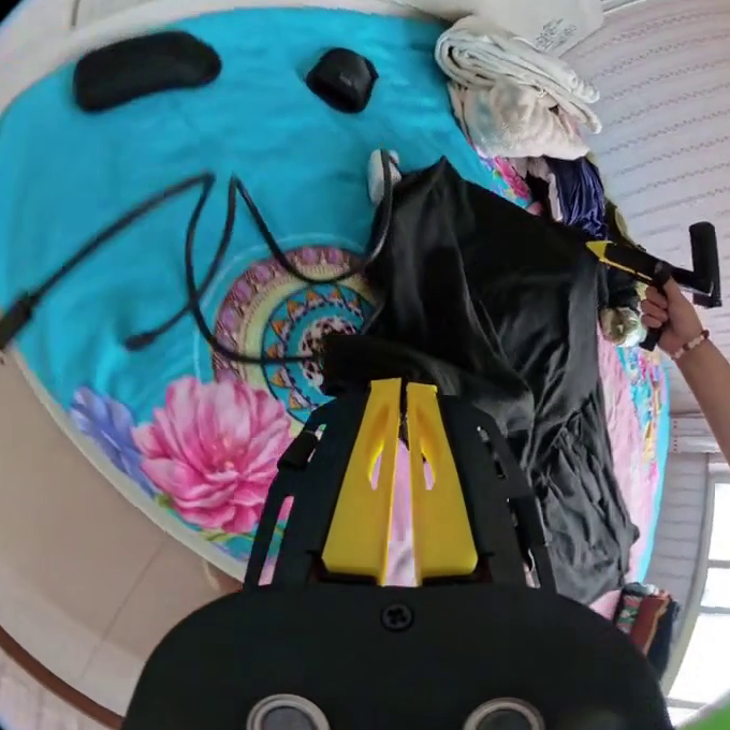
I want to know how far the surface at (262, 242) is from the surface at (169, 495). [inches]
9.9 in or so.
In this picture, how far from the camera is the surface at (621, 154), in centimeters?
That's 112.0 cm.
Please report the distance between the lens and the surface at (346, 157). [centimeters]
I'd say 33.9 cm.
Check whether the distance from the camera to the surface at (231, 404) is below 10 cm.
no
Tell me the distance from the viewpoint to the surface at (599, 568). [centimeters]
57.4 cm from the camera.
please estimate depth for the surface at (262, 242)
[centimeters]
The depth is 27.5 cm.
